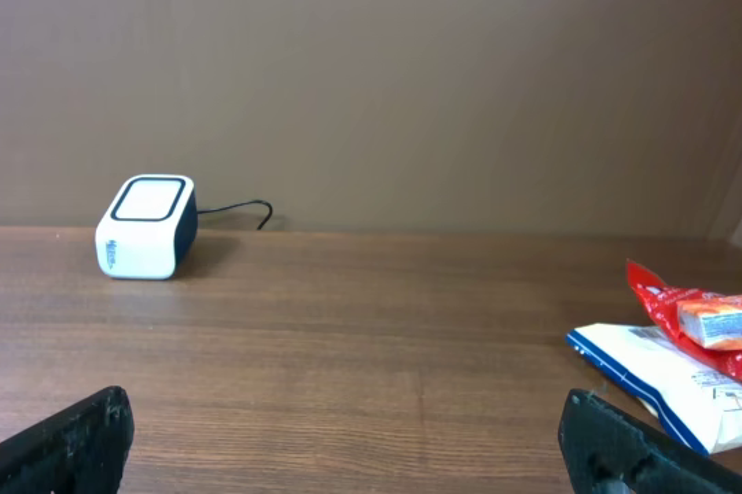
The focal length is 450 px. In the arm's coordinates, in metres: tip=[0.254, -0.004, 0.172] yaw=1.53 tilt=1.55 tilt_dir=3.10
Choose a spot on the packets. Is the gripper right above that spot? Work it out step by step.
Packets: at (709, 360)
Going straight down, the gripper lands: below the image
Offset right in the image ≈ 0.261 m
Offset up in the image ≈ 0.182 m
Image right, in the arm's axes = (cos(yaw), sin(yaw)) = (cos(1.53), sin(1.53)) = (0.041, 0.999)
Image up, in the arm's axes = (-sin(yaw), cos(yaw)) = (-0.999, 0.041)
Move = offset right × image right + offset up × image up = 0.261 × (0.041, 0.999) + 0.182 × (-0.999, 0.041) = (-0.171, 0.268) m
Goal = tip + move = (0.254, -0.004) + (-0.171, 0.268) = (0.083, 0.264) m
Distance to move = √((-0.171)² + 0.268²) = 0.318 m
Lined up (within 0.02 m)? 0.318 ≥ 0.02, so no
